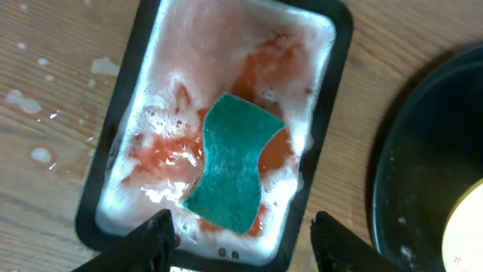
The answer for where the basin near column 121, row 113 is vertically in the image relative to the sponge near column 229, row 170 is up.
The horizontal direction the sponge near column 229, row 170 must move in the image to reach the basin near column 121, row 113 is left.
